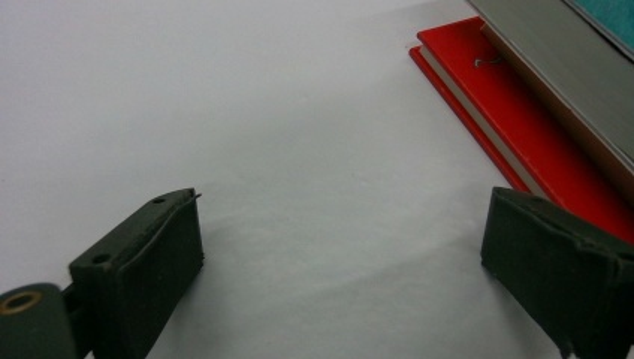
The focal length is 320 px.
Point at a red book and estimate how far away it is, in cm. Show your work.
Position in the image: (545, 165)
Edges: (495, 162), (553, 116)
Apparent size = sqrt((553 - 495)^2 + (162 - 116)^2) = 74 px
Physical size ≈ 2.5 cm
Depth = focal length * physical size / apparent size = 320 * 2.5 / 74 = 10.8 cm
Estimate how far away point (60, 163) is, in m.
0.112
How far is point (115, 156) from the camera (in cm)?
11.4
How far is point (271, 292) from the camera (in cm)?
9.4
